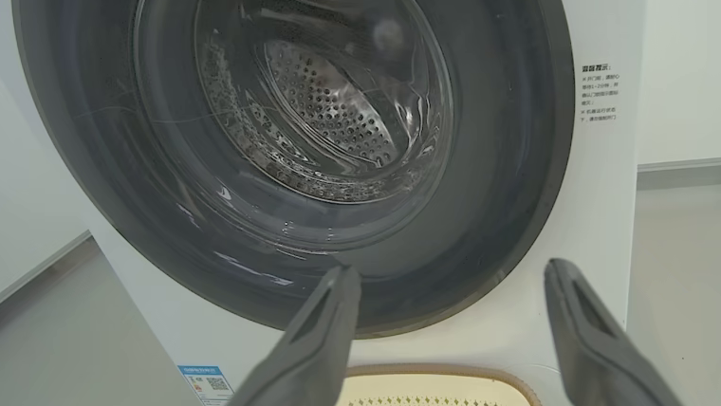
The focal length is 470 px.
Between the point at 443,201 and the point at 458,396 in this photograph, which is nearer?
the point at 443,201

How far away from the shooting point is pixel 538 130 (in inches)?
13.67

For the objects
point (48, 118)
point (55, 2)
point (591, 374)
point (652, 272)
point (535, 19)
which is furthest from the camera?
point (652, 272)

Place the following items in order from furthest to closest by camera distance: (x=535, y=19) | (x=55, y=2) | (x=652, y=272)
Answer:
1. (x=652, y=272)
2. (x=55, y=2)
3. (x=535, y=19)

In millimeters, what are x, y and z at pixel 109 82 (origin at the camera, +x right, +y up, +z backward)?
(-221, 108, -472)

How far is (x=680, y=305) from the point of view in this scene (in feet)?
2.28

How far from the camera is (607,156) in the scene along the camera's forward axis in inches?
14.80

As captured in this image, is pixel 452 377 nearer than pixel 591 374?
No

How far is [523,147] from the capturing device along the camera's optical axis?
361 mm

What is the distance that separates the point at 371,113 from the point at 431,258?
0.15 m

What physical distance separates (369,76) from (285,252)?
20.1 cm

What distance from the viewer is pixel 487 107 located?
0.37m

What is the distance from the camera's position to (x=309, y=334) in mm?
94

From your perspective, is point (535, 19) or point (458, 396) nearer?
point (535, 19)

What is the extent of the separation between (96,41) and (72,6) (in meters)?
0.03

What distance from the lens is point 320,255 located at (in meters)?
0.51

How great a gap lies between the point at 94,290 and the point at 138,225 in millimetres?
837

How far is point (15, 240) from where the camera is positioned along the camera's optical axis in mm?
1247

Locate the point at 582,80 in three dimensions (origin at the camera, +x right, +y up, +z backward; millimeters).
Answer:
(173, 98, -352)

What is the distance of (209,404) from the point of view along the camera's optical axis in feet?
2.36

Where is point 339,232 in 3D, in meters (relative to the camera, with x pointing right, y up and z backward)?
(-0.022, -0.032, -0.518)

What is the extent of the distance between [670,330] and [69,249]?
4.672ft

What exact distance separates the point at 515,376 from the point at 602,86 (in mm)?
349
